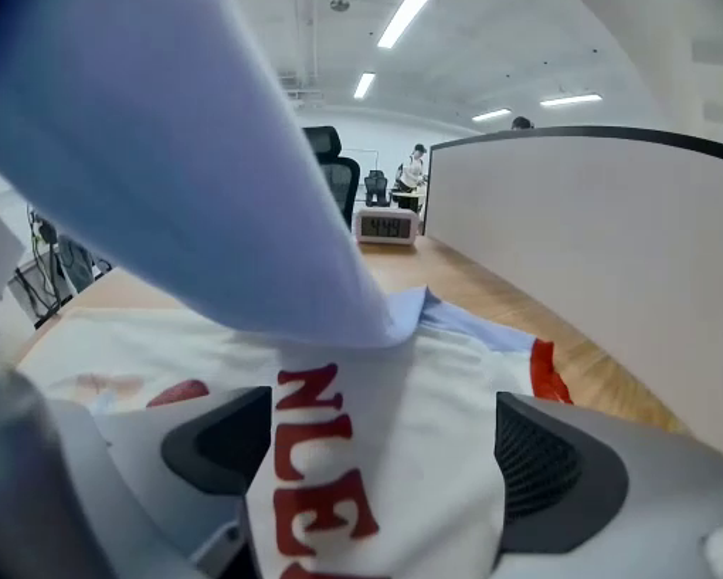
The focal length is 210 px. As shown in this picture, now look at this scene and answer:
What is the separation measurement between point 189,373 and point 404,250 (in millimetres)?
405

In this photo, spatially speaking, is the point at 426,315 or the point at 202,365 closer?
the point at 202,365

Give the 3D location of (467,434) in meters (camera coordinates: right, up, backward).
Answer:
(0.062, -0.088, -0.105)

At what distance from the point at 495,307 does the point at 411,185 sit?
3.96 metres

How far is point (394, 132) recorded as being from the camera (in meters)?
4.62

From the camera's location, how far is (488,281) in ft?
1.02

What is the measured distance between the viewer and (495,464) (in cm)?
8.6

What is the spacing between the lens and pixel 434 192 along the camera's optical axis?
510mm

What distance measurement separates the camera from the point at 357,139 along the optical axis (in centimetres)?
462.8

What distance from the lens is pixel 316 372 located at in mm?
149

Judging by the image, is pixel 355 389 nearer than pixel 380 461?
No

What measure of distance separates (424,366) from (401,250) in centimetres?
32.0

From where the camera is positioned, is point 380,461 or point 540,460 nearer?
point 540,460

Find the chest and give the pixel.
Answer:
(329, 504)

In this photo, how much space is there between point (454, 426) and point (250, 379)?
137 mm

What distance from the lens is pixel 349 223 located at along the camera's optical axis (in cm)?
93.9

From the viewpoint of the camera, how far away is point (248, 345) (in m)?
0.16

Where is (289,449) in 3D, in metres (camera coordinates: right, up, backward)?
(-0.040, -0.087, -0.100)
